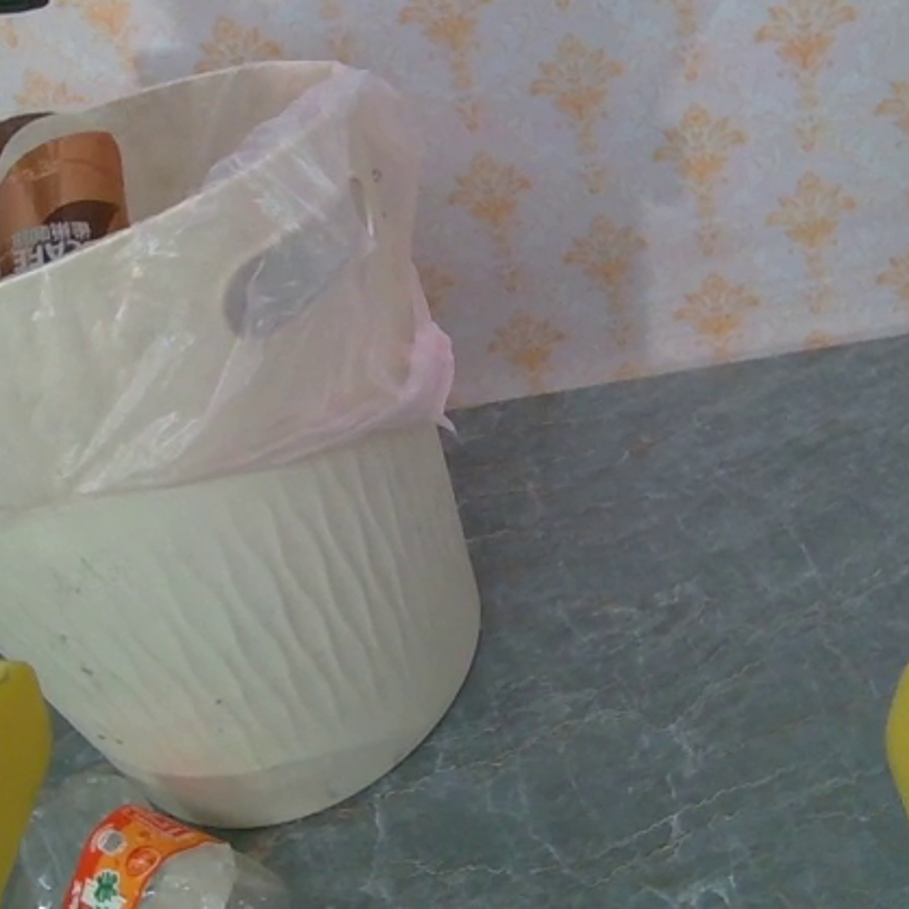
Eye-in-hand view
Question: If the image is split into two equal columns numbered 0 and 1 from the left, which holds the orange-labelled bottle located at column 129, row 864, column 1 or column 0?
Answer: column 0

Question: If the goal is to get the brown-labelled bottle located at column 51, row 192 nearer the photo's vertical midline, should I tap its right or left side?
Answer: left

